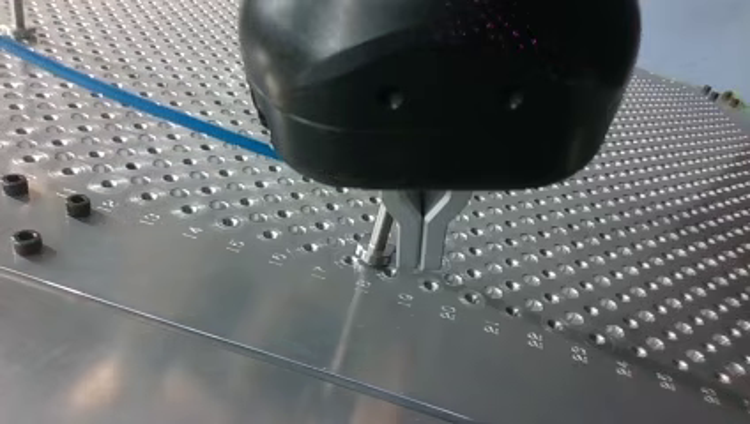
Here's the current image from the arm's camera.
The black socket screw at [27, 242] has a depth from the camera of 205 millimeters.
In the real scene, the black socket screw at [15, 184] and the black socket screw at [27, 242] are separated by 42 millimeters, point to point.
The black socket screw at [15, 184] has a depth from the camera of 231 millimeters.
